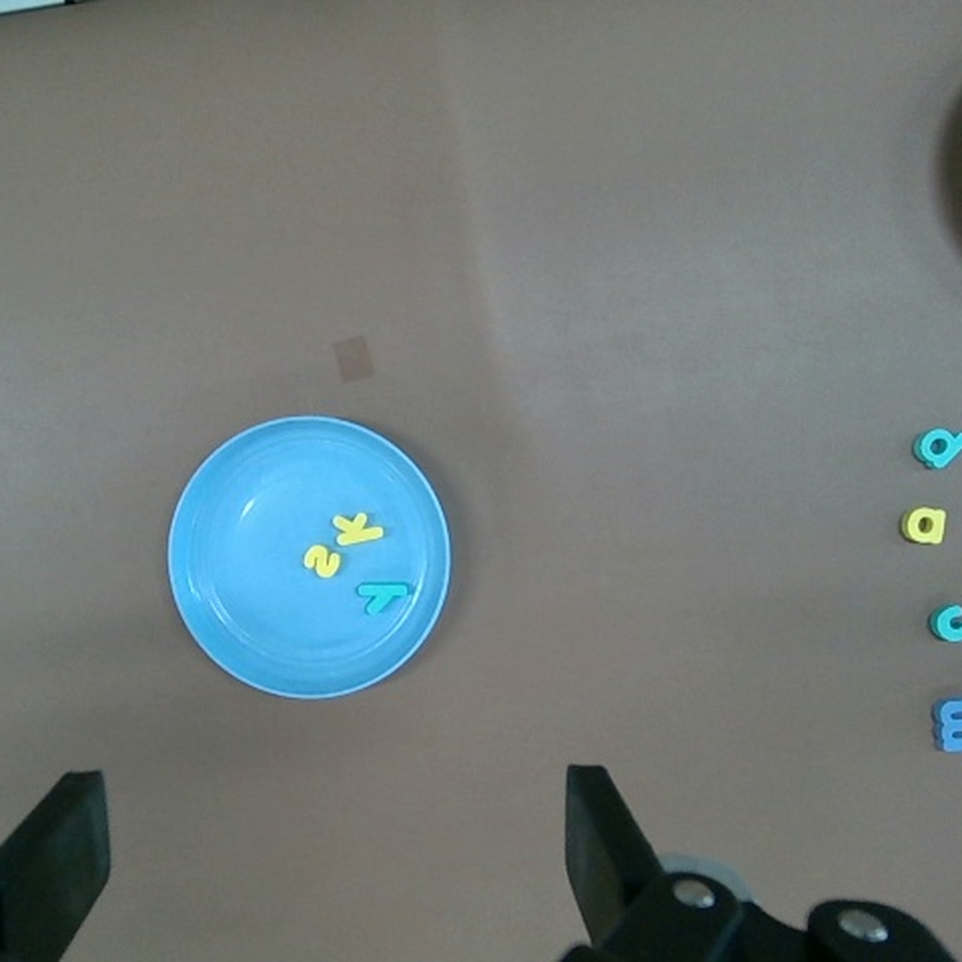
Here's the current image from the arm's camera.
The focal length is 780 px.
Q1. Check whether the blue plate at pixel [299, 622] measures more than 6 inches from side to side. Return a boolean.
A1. true

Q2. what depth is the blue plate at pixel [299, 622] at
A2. The camera is 22.1 inches from the blue plate at pixel [299, 622].

